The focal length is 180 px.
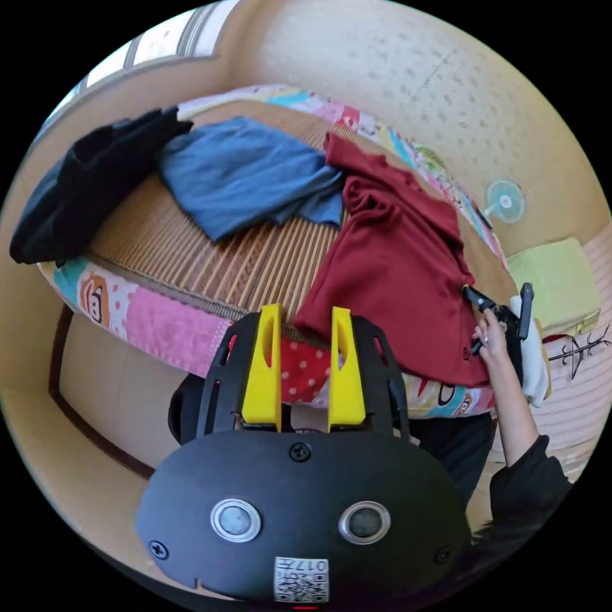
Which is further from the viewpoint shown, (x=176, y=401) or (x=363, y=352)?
(x=176, y=401)

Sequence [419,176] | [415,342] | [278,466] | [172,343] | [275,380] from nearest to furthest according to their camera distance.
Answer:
[278,466]
[275,380]
[172,343]
[415,342]
[419,176]

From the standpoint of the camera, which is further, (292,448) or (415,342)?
(415,342)

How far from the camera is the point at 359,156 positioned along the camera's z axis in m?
0.251

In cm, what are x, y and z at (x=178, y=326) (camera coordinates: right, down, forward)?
(-11.8, 1.2, 13.8)

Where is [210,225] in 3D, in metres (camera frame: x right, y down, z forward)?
(-0.103, -0.091, 0.161)

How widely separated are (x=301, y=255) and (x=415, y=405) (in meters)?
0.244

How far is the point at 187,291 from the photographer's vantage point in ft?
0.479

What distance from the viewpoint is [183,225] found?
16.4 cm

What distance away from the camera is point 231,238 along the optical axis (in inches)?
7.02

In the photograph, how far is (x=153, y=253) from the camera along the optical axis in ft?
0.471

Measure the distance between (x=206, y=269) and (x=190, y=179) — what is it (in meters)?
0.135

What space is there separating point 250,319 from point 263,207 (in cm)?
14.2

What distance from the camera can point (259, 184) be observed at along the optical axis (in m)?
0.190

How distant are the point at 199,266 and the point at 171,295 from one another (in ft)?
0.131

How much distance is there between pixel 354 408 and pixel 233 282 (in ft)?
0.490

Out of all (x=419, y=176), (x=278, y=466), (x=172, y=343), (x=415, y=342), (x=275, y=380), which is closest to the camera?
(x=278, y=466)

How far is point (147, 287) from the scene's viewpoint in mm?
133

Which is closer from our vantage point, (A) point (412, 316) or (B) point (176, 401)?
(B) point (176, 401)

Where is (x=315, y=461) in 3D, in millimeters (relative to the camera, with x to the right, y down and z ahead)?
(2, 45, 43)

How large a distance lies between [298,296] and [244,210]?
11.2 cm

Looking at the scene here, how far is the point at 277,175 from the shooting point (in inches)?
8.19

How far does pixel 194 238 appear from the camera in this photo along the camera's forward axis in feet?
0.539
